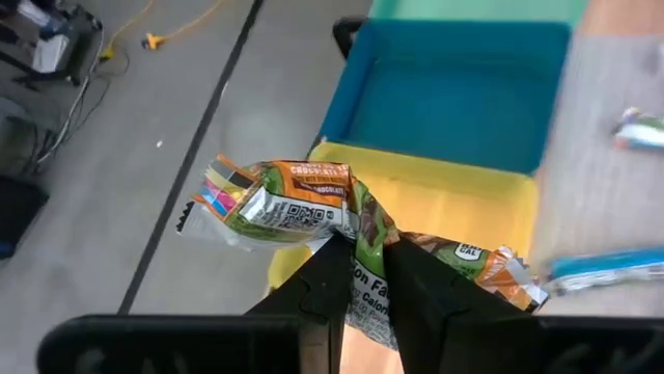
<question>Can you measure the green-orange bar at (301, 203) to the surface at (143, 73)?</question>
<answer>2.80 meters</answer>
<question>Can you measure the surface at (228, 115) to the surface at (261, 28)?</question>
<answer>0.61 meters</answer>
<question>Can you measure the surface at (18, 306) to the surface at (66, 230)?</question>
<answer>0.53 meters</answer>
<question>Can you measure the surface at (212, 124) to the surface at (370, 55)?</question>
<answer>1.61 meters</answer>
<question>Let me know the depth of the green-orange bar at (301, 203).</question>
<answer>0.10 meters</answer>
